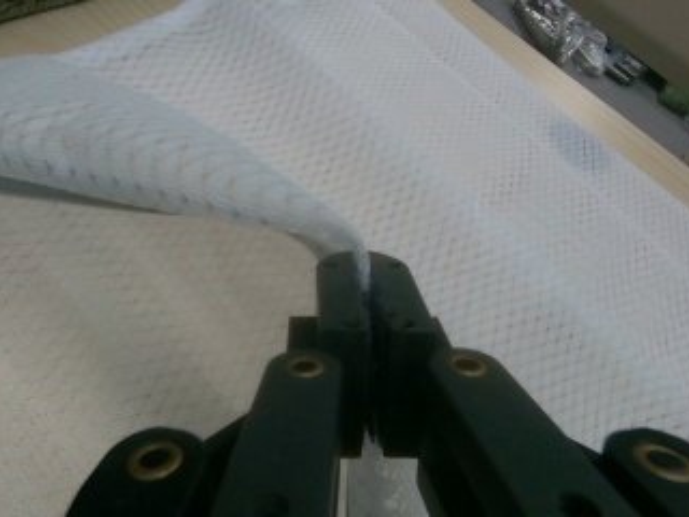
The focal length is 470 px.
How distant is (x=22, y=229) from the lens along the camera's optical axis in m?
0.17

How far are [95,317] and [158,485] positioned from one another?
13.6 centimetres

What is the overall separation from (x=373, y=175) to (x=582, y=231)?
0.468ft

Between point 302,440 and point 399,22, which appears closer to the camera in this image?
point 302,440

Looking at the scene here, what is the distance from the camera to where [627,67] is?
6.815 ft

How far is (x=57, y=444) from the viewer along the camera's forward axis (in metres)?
0.14

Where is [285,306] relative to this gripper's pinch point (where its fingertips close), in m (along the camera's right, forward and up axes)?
(-0.026, 0.080, -0.014)

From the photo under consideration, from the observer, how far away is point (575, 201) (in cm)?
31.0

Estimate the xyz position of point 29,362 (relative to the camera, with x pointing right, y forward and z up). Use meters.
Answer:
(-0.108, 0.152, -0.036)

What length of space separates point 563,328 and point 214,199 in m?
0.20

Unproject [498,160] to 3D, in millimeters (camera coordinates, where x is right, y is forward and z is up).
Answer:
(97, 305, 62)

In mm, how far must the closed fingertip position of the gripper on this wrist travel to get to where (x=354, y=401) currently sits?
37

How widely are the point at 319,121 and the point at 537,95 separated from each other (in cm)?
19.8

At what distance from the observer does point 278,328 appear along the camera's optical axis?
0.19 meters

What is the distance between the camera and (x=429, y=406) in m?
0.07

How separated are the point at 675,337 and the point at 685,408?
0.144 feet

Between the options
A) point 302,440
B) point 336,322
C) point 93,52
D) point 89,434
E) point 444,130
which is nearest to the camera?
point 302,440

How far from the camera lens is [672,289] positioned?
0.980 ft

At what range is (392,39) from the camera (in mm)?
333

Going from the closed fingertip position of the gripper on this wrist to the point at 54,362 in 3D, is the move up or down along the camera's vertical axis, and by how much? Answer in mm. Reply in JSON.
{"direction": "down", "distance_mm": 30}

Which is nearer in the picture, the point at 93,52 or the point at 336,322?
the point at 336,322

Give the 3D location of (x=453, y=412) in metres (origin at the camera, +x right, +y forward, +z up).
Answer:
(0.014, 0.063, -0.020)

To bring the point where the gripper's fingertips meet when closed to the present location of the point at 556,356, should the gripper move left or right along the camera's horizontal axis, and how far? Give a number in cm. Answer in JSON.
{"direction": "right", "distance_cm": 10.0}

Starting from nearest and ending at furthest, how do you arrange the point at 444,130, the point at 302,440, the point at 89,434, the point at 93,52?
the point at 302,440 → the point at 89,434 → the point at 93,52 → the point at 444,130

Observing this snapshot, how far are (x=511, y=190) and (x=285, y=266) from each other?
16.4 cm

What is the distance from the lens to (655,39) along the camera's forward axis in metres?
1.31

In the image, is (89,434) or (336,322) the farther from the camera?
(89,434)
